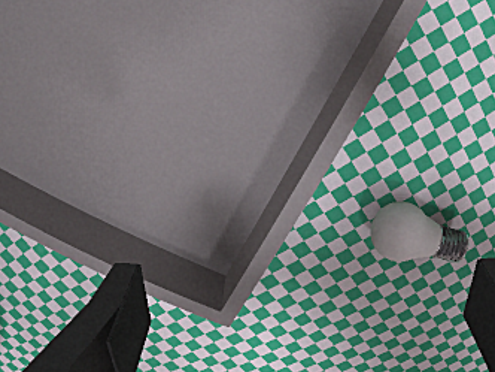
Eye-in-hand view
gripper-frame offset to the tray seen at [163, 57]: left: 59 mm / up: 48 mm / forward: 98 mm
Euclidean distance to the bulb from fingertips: 96 mm
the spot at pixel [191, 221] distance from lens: 230 mm
